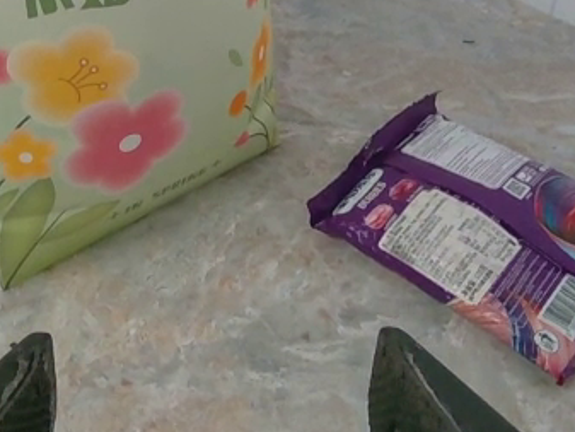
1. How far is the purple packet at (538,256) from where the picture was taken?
Roughly 0.348 m
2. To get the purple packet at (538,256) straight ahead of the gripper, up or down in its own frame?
Down
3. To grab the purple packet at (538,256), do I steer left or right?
Right
